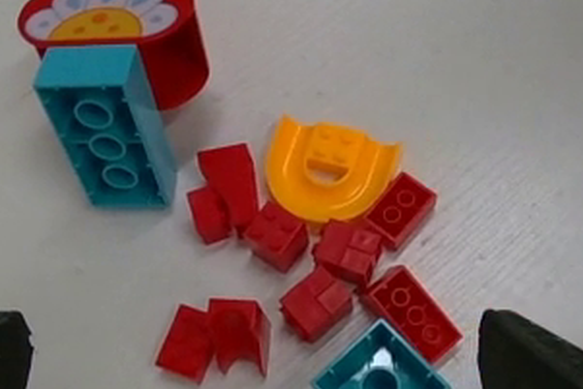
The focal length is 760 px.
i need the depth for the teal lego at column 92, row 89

Around 24.9 cm.

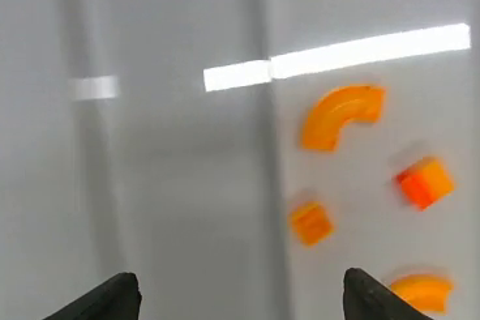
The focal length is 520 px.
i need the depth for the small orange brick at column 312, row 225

Around 23.7 cm.

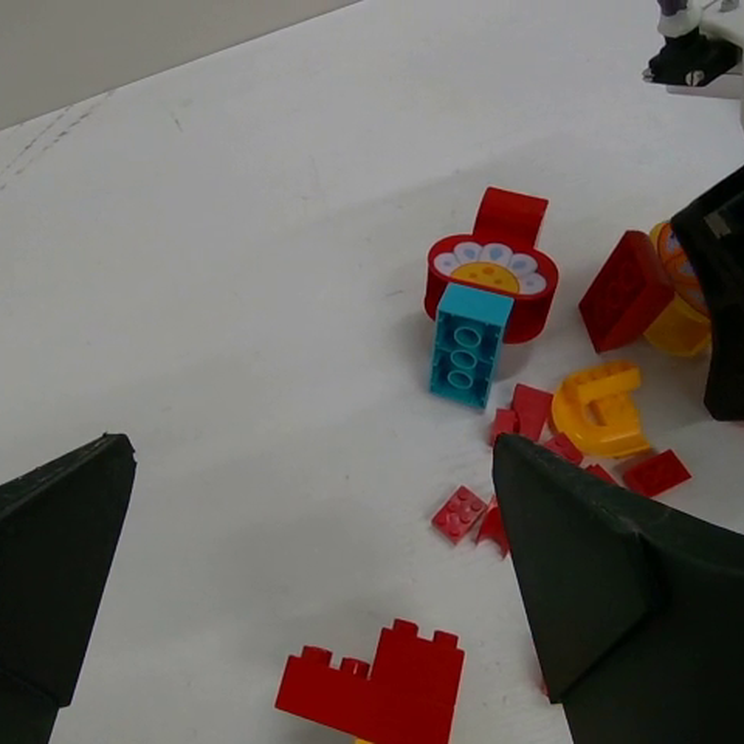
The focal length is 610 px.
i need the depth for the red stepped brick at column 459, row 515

Around 29.2 cm.

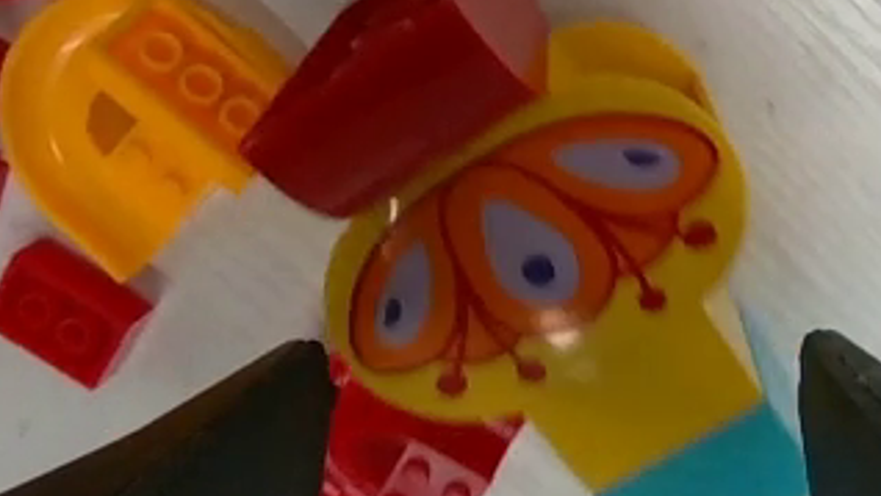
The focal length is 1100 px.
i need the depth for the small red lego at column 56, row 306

Around 19.1 cm.

